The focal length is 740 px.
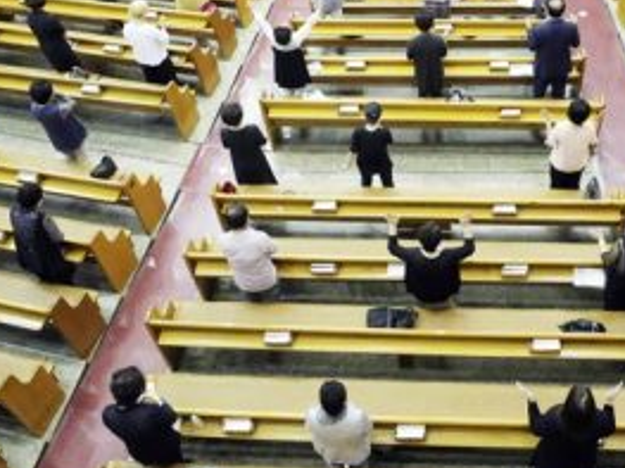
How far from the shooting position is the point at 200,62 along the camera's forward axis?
8.77 m

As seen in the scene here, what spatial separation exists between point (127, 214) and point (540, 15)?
510 centimetres

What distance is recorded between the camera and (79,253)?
685 centimetres

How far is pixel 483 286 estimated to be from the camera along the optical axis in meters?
6.57

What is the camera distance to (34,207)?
20.0 ft

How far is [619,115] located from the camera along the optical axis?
795cm

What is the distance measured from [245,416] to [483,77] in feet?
15.1

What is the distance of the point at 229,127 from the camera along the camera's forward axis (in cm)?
657

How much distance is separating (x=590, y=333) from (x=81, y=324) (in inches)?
163

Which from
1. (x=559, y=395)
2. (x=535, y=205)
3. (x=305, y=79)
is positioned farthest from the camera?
(x=305, y=79)

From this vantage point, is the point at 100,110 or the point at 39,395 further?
the point at 100,110

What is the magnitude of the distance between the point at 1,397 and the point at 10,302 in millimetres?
977

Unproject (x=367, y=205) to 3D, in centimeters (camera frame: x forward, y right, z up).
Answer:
(683, 54, 28)

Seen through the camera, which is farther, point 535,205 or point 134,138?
point 134,138

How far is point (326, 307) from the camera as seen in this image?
613 cm

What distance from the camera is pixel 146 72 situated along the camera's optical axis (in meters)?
8.55

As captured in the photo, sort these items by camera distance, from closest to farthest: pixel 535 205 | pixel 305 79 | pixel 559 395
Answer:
1. pixel 559 395
2. pixel 535 205
3. pixel 305 79

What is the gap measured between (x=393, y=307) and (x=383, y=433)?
1.07m

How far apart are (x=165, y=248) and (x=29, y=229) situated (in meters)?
1.57

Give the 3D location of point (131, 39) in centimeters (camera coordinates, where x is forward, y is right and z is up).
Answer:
(812, -188, 211)

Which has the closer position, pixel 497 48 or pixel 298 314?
pixel 298 314

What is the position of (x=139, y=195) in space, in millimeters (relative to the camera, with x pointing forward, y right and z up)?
(7289, -1589, 386)

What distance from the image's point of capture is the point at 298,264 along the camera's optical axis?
21.4 ft
